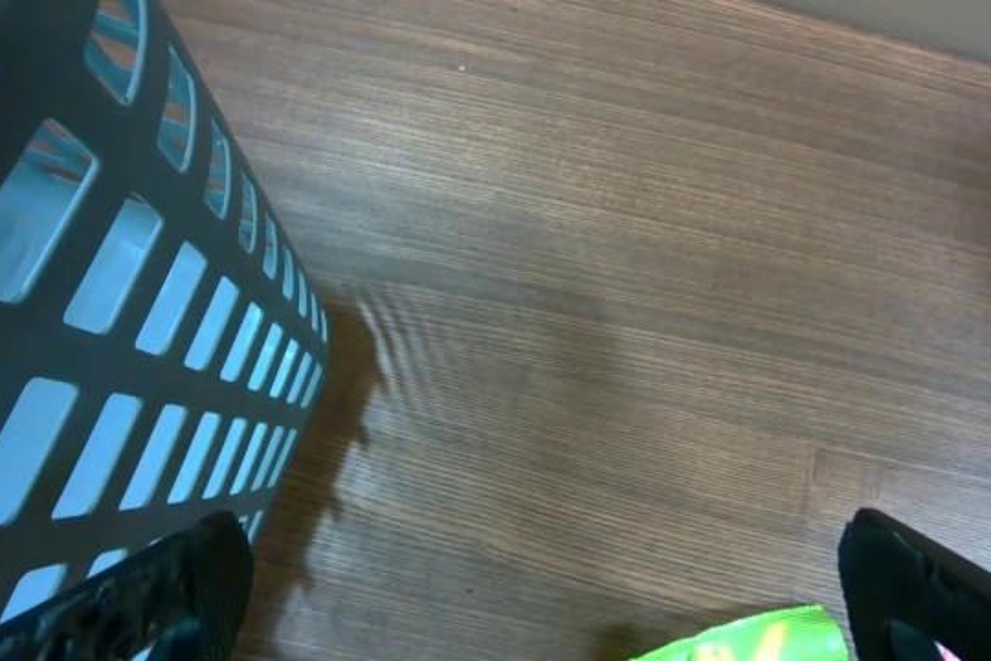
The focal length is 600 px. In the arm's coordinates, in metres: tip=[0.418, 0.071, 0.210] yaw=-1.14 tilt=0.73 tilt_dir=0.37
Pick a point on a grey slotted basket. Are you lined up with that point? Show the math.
Grey slotted basket: at (145, 318)
Going straight down, the gripper lands at: (523, 511)
Offset right in the image ~ -0.088 m
Offset up in the image ~ 0.045 m
Image right, in the arm's axes = (cos(yaw), sin(yaw)) = (cos(-1.14), sin(-1.14)) = (0.418, -0.909)
Image up, in the arm's axes = (-sin(yaw), cos(yaw)) = (0.909, 0.418)
Move = offset right * image right + offset up * image up = -0.088 * (0.418, -0.909) + 0.045 * (0.909, 0.418) = (0.004, 0.099) m
Goal = tip + move = (0.418, 0.071) + (0.004, 0.099) = (0.422, 0.170) m
Distance to move = sqrt(0.004**2 + 0.099**2) = 0.099 m
Lined up (within 0.02 m)? 0.099 >= 0.02, so no
